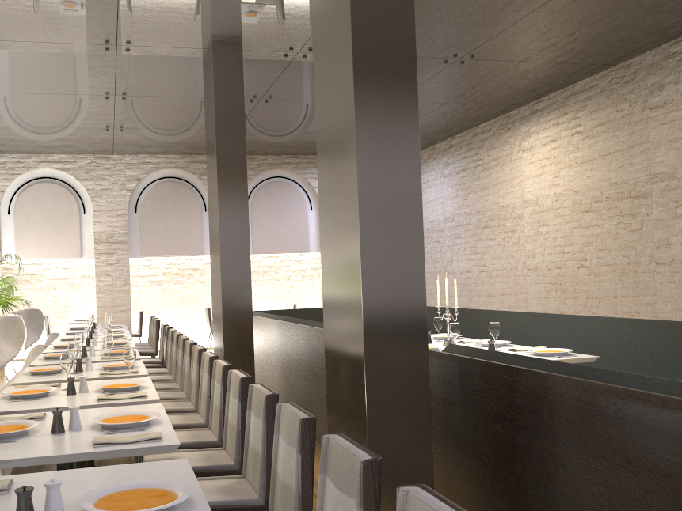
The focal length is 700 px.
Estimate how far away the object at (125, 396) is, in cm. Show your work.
Edges: (97, 398), (147, 394)
True size: about 28.7 cm
Size in pixels = sqrt((147 - 97)^2 + (398 - 394)^2) = 50 px
Depth = focal length * true size / size in pixels = 700 * 28.7 / 50 = 401.8 cm
